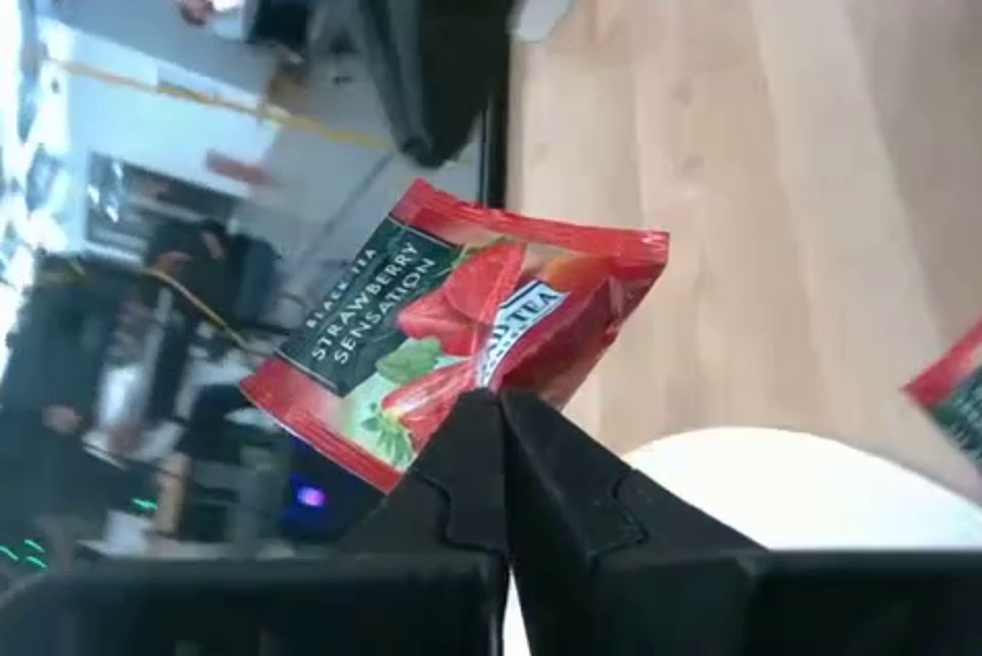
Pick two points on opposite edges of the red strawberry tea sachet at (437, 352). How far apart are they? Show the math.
True span ~ 6.3 cm
Edges: (342, 463), (550, 222)
Span in the image = sqrt((550 - 342)**2 + (463 - 222)**2) = 318 px
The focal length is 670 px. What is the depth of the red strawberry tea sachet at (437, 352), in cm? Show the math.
Depth = focal length * true span / span in the image = 670 * 6.3 / 318 = 13.3 cm
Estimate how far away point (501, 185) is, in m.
0.587
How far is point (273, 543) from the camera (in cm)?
280.4
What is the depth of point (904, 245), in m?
0.261
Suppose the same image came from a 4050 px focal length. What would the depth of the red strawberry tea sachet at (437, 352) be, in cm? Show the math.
Depth = focal length * true span / span in the image = 4050 * 6.3 / 318 = 80.2 cm
